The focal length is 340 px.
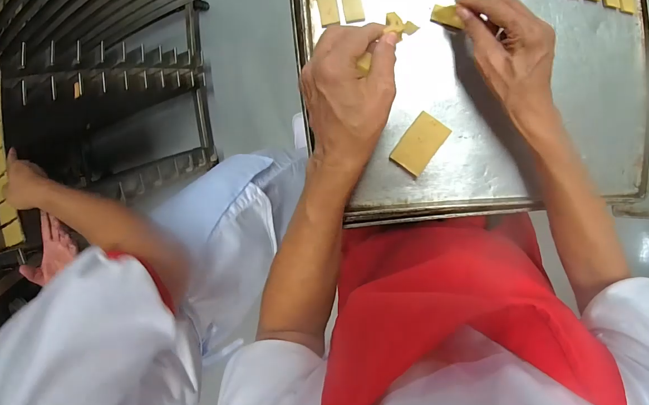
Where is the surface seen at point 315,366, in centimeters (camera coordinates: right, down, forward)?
(-1.2, 14.6, 28.4)

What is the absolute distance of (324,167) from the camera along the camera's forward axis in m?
0.310

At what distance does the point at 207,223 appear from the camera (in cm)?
49.7

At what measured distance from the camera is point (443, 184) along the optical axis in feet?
1.249

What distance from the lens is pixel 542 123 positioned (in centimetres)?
26.5

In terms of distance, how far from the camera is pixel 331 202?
1.038 ft

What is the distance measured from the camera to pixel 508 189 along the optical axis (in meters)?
0.375

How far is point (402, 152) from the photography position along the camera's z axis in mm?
377

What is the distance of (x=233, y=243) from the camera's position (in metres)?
0.511

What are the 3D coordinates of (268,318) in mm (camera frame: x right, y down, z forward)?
(-64, 125, 359)

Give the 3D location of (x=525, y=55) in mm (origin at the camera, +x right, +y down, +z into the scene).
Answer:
(159, -132, 233)

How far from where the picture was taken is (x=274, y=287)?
0.361 metres
